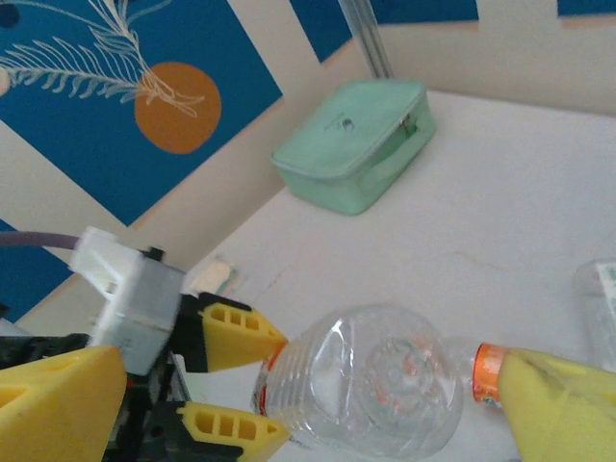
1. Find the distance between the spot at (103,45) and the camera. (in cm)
60.0 centimetres.
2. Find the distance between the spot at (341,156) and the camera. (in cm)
61.2 centimetres.
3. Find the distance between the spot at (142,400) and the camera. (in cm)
20.1 centimetres.
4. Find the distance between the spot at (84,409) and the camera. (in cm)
8.0 centimetres.
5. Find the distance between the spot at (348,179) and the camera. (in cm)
58.8 centimetres.
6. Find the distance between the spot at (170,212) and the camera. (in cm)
76.2 centimetres.
